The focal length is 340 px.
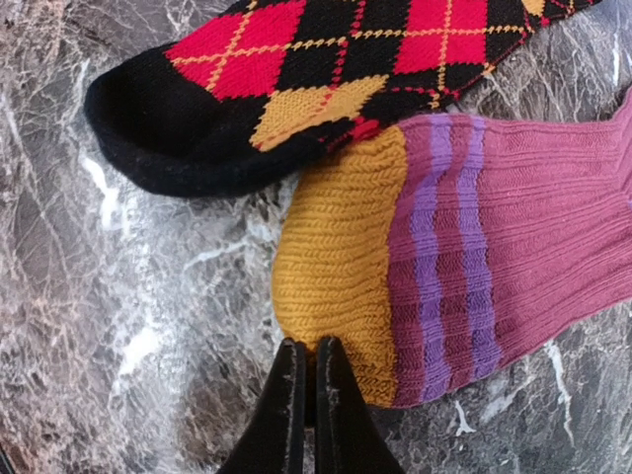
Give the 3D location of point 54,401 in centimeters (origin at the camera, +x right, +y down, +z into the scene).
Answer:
(-8.6, 5.6, 8.4)

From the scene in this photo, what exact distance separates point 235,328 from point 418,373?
56mm

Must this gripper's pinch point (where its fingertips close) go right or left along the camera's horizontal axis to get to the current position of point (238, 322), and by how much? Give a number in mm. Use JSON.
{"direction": "left", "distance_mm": 20}

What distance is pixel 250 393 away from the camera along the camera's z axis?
0.301ft

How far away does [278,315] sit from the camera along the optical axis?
92mm

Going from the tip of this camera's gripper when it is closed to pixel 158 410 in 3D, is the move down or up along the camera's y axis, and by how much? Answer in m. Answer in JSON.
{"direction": "down", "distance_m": 0.023}

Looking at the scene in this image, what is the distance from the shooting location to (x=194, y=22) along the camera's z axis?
9.3 centimetres

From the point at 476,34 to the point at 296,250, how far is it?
10.2cm

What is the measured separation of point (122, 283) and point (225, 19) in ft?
0.283

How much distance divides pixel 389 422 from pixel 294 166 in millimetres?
84

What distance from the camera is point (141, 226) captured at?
0.090 metres

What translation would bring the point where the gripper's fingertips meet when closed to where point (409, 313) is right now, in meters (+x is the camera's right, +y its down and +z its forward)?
(0.028, -0.008, 0.012)

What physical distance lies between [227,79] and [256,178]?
0.033 meters

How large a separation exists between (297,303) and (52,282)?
0.078 m

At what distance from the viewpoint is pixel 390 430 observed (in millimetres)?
96

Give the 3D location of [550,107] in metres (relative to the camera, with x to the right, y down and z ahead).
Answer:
(0.101, -0.054, 0.108)

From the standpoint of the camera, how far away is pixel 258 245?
94 mm

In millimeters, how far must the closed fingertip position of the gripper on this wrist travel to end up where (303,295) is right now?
17

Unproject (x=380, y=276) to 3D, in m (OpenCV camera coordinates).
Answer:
(0.021, 0.011, 0.092)

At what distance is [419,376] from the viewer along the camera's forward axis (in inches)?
3.63

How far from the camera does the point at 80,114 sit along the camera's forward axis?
8.8cm

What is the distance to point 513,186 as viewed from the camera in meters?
0.097
